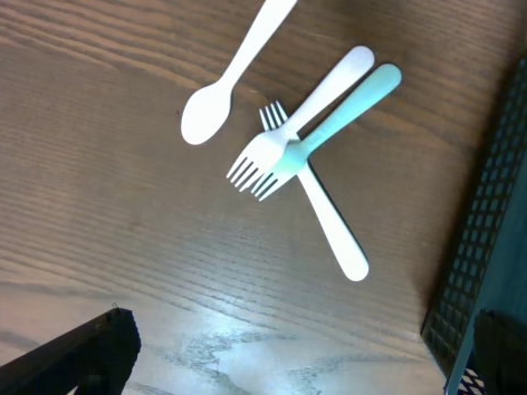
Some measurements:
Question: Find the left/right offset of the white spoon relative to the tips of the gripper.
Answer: Should be 78 millimetres left.

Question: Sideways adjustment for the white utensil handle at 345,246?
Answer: Around 37 millimetres right.

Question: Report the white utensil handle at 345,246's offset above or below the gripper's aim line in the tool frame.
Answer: Shift 96 millimetres down.

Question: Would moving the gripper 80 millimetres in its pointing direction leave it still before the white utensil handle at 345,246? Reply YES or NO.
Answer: YES

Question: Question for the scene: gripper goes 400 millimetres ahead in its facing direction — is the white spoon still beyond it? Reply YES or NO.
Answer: NO

